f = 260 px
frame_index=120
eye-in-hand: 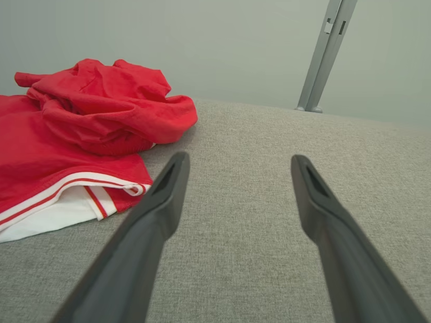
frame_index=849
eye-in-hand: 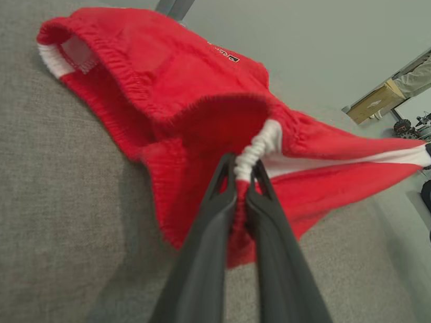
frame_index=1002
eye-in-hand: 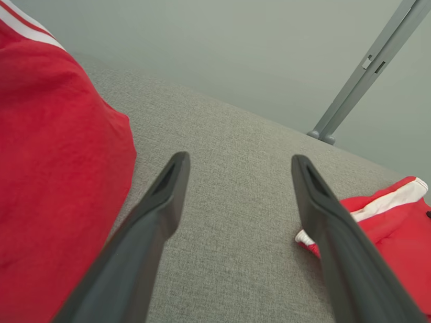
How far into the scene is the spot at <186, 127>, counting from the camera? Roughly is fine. Approx. 303 millimetres
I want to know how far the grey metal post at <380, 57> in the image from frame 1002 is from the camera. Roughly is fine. Approx. 586 millimetres
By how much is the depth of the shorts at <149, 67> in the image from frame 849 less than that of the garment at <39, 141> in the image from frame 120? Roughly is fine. 76 millimetres
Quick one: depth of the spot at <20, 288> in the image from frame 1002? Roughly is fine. Approx. 135 millimetres
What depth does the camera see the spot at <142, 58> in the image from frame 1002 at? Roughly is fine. Approx. 604 millimetres
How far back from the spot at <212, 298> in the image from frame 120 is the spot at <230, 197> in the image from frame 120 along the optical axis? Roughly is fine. Approx. 66 millimetres
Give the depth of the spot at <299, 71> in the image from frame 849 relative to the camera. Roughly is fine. Approx. 800 millimetres
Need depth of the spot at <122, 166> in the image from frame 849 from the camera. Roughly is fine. Approx. 132 millimetres
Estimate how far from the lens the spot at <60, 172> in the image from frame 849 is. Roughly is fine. Approx. 113 millimetres
